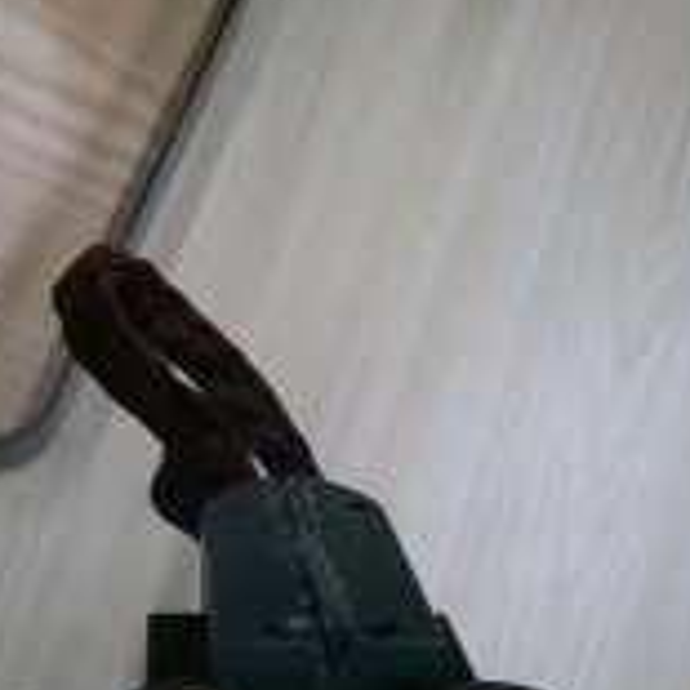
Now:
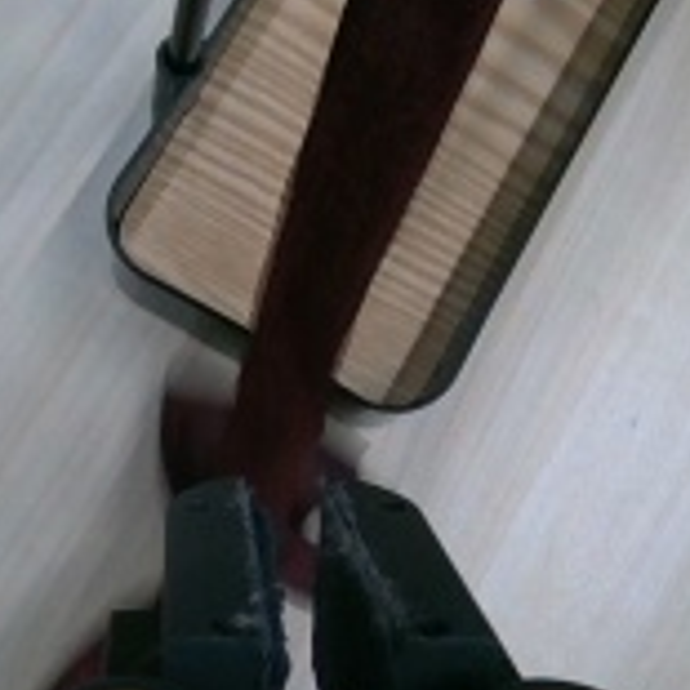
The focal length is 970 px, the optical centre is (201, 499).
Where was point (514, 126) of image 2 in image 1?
[111, 186]
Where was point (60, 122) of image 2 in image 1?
out of view
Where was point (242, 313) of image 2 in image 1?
out of view
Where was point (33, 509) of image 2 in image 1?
out of view
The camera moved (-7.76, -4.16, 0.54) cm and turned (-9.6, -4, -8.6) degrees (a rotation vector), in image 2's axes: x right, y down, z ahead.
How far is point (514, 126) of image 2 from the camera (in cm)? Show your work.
In image 1: (111, 186)
Lens distortion: small
Without the rotation = (111, 186) rotated by (9.6, 4, 8.6) degrees = (239, -10)
Disparity in x = 239 − 514 = -275 px
Pixels from centre = 239 − 201 = 38 px
Depth = (focal length × move right − pixels from centre × move ahead) ÷ disparity = (970 × (-7.76) − 38 × 0.54) ÷ (-275) = (-7527.2 − 20.52) ÷ (-275) = -7547.72 ÷ (-275) = 27.4 cm
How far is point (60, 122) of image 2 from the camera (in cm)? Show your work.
In image 1: out of view, so can't triangulate
Depth by eye ≈ 27.3 cm
